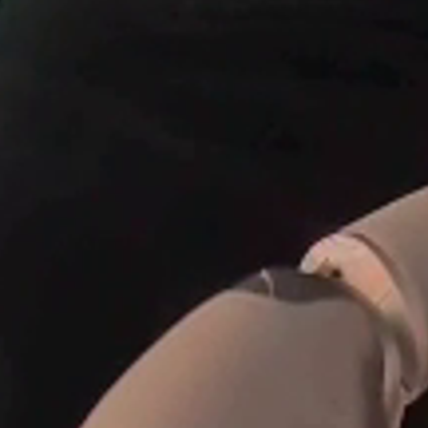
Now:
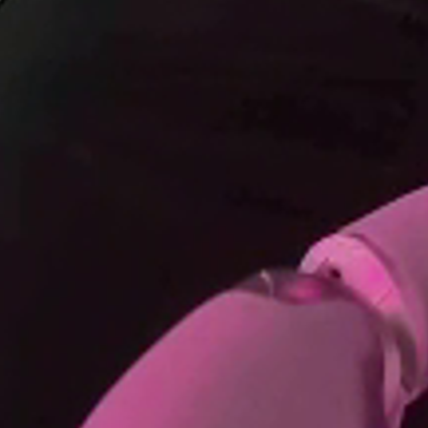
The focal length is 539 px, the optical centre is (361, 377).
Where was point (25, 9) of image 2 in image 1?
out of view
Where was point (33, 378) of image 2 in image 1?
[73, 330]
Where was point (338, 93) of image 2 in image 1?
[367, 33]
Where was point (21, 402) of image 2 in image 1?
[62, 354]
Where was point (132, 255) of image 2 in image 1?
[168, 203]
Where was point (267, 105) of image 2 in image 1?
[296, 48]
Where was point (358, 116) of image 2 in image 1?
[388, 55]
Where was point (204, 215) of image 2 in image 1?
[238, 160]
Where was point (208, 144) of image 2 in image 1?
[238, 90]
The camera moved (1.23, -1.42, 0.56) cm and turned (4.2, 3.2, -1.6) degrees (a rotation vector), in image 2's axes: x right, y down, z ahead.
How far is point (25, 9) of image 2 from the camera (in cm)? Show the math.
Match in image 1: out of view, so can't triangulate
Depth ≈ 99.6 cm
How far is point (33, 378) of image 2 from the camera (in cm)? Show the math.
Match in image 1: (73, 330)
Lens distortion: too large to triangulate
Depth ≈ 64.0 cm
